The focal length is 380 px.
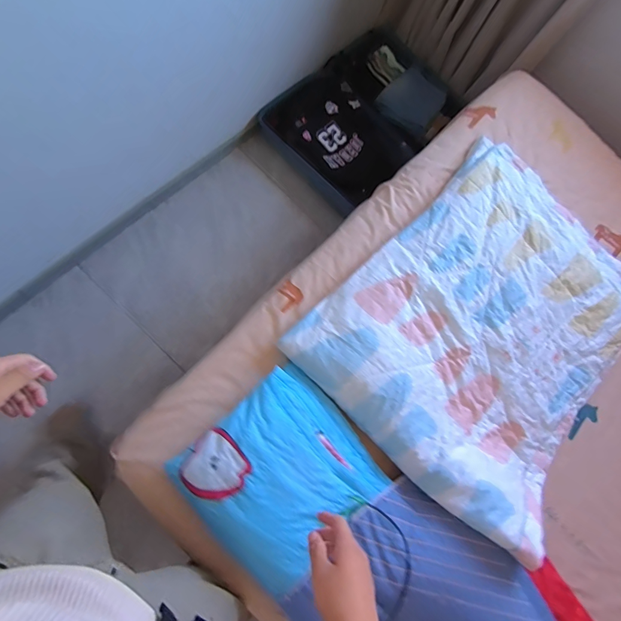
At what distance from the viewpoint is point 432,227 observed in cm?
101.2

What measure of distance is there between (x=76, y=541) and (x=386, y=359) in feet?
2.143

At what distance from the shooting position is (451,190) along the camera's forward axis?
3.492ft

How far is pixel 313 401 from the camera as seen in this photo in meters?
0.865

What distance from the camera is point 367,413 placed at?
0.869 m

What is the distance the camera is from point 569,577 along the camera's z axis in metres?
0.994

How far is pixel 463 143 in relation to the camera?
1.185m

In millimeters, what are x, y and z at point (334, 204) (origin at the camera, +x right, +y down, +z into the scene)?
(102, -445, 1587)

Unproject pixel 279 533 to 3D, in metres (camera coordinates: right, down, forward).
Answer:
(-0.062, 0.438, 0.743)

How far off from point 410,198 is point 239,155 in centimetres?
82.3

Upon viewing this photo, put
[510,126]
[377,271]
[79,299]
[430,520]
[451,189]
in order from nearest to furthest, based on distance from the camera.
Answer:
[430,520] → [377,271] → [451,189] → [510,126] → [79,299]

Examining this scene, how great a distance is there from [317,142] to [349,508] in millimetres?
1350

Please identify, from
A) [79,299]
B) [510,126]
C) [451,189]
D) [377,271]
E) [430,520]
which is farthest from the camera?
[79,299]

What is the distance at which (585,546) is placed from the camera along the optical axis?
996 millimetres

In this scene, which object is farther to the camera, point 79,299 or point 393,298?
point 79,299

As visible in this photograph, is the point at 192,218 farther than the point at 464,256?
Yes

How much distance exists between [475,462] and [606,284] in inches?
26.13

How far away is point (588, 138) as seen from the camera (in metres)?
1.346

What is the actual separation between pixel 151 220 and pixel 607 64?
8.148 feet

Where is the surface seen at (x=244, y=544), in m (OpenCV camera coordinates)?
(-0.129, 0.463, 0.748)

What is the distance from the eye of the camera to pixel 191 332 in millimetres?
1404

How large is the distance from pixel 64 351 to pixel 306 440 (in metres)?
1.011
